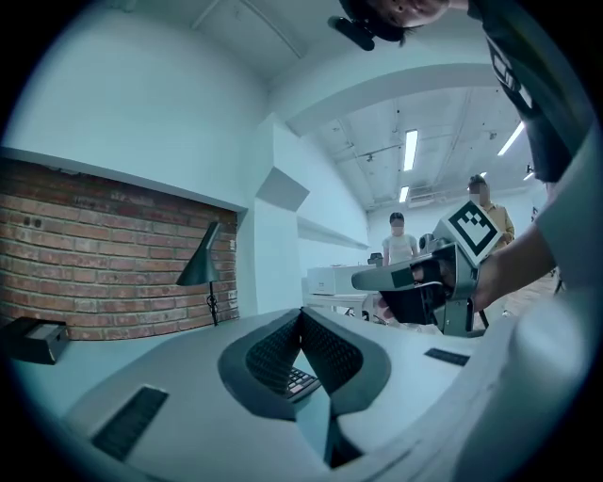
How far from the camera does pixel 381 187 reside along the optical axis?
3915 mm

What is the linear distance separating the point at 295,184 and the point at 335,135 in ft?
5.917

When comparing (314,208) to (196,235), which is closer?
(196,235)

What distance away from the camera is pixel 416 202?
411.4 centimetres

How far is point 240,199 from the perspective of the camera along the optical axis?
0.755m

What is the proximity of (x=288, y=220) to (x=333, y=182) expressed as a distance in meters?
1.609

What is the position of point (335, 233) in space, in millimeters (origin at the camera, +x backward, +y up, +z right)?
(-2098, 79, 524)

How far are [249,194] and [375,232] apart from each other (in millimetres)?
4989

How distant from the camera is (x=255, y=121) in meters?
0.906

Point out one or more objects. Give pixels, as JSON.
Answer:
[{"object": "calculator", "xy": [299, 380]}]

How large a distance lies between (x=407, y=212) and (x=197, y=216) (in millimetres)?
5792

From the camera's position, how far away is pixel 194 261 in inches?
16.04

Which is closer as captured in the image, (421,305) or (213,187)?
(421,305)

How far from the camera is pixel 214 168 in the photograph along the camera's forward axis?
0.621 m

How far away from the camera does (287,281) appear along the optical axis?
90.6 centimetres

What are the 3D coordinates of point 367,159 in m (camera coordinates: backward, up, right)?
(-2.435, 1.575, 1.318)

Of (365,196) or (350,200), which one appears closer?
(350,200)

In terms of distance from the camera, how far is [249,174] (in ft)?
2.681
